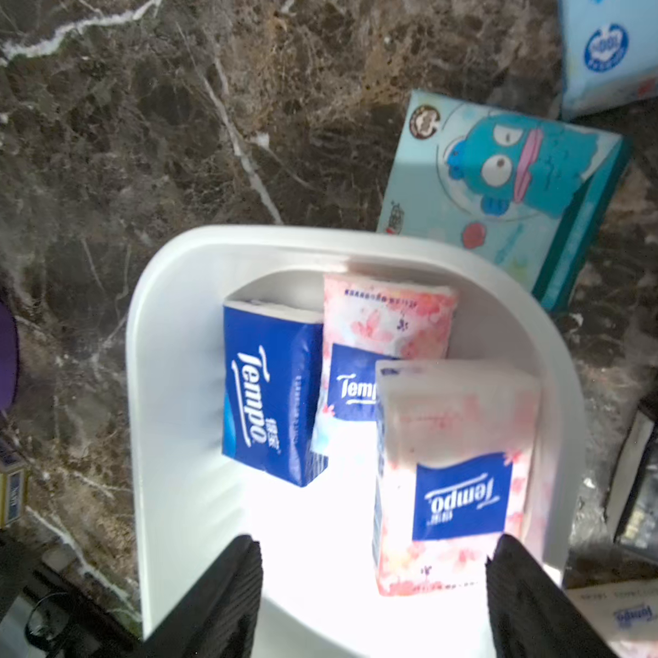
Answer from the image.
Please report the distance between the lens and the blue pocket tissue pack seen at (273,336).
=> 6.0 inches
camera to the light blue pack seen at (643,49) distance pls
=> 4.1 inches
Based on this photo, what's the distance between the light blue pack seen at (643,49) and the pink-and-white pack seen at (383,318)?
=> 4.1 inches
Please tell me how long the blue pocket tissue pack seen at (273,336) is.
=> 2.8 inches
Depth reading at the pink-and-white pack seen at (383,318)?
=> 5.4 inches
